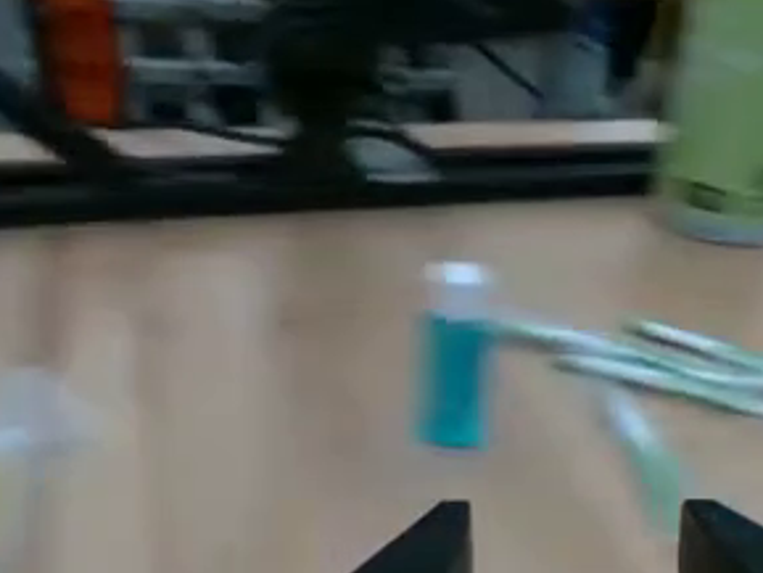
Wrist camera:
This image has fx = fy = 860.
What gripper opening do I need for the small blue white-capped tube at pixel (455, 347)? In millimeters, please. Reply in plain English.
Something like 33 mm.

Find the depth of the small blue white-capped tube at pixel (455, 347). In millimeters, please. Reply in plain English.
The camera is 395 mm from the small blue white-capped tube at pixel (455, 347).

